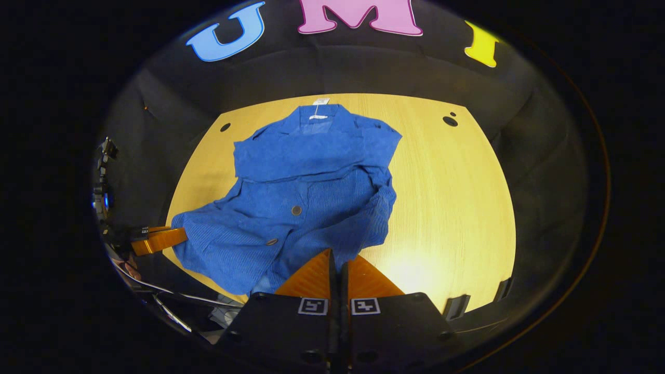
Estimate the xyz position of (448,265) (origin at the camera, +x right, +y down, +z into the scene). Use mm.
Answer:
(226, 168, 242)

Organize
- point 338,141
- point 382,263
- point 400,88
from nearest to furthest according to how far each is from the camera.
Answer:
point 382,263 < point 338,141 < point 400,88

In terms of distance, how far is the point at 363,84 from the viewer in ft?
1.605

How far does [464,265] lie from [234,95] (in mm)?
999

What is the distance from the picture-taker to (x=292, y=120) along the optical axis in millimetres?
474

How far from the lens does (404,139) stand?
403 millimetres

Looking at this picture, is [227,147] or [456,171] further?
[227,147]

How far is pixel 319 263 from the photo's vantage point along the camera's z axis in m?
0.119

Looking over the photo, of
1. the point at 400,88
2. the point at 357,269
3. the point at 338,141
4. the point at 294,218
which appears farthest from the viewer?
the point at 400,88

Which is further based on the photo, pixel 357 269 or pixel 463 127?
pixel 463 127

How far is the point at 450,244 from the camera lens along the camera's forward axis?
26.2 centimetres

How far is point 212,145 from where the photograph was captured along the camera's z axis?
510 mm

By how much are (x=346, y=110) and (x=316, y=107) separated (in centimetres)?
10.7

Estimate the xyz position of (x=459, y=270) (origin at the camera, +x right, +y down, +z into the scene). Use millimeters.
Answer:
(254, 183, 230)

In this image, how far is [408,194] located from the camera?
0.329m

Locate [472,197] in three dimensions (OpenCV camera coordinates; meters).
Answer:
(0.330, 0.016, 0.296)

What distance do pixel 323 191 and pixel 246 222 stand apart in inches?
7.11

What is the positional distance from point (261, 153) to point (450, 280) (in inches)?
22.00

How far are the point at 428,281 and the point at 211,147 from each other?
2.707 ft

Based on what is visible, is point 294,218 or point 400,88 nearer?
point 294,218

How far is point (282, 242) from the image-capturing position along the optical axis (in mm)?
276

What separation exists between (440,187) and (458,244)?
0.151 meters

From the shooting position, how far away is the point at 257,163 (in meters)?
0.380
